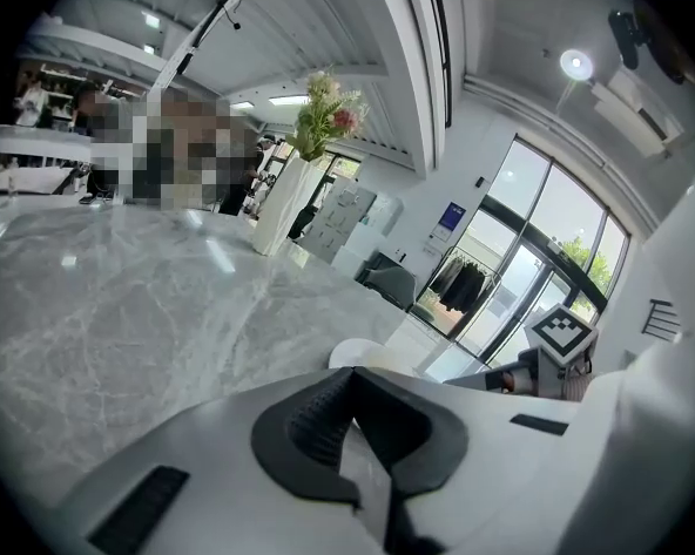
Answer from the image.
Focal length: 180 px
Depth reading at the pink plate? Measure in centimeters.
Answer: I don't see the pink plate anywhere in the frame.
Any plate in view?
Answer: Yep
